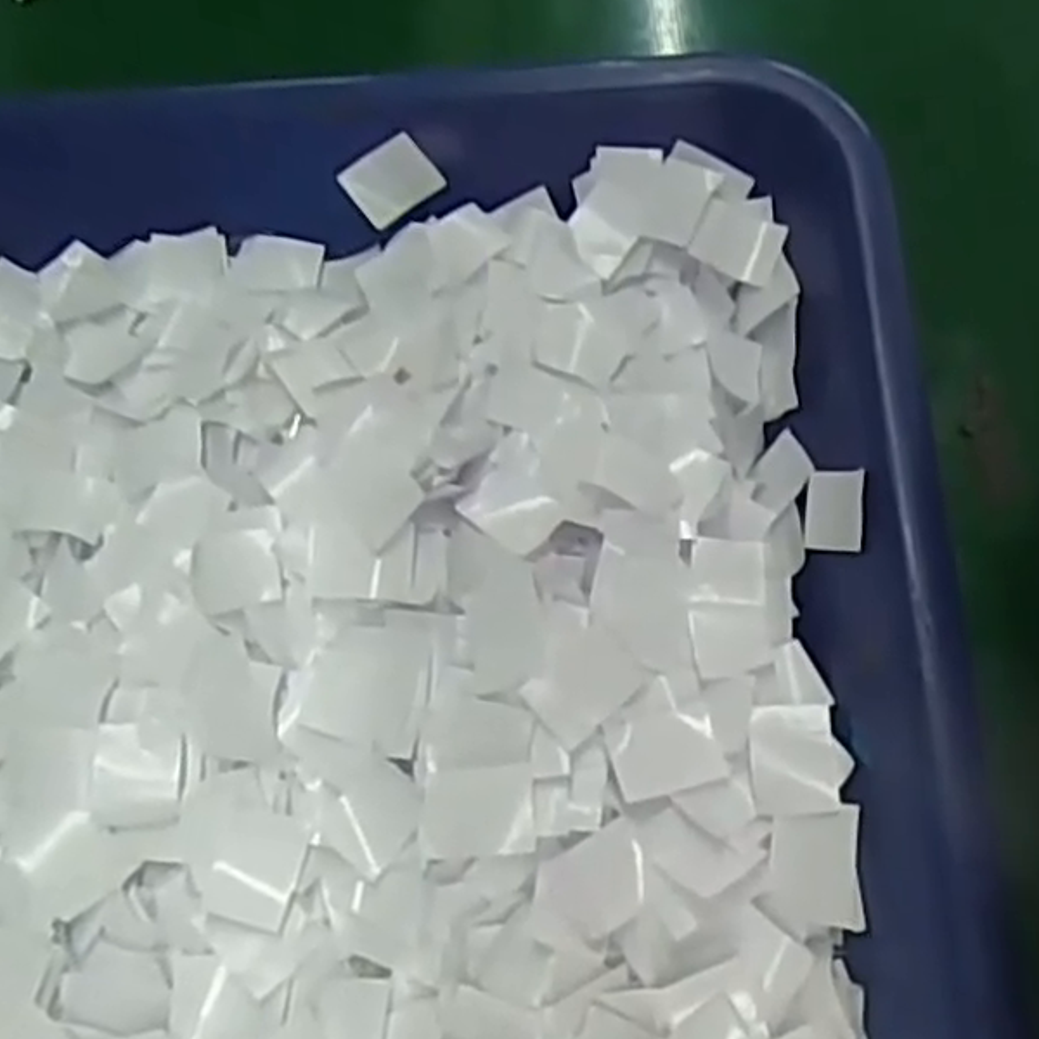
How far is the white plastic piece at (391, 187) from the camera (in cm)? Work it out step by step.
Endpoints: (356, 206), (427, 155)
Actual size ~ 2.0 cm
Size in pixels = sqrt((427 - 356)**2 + (206 - 155)**2) = 87 px
Focal length ~ 1140 px
Distance = focal length * actual size / size in pixels = 1140 * 2.0 / 87 = 26.2 cm
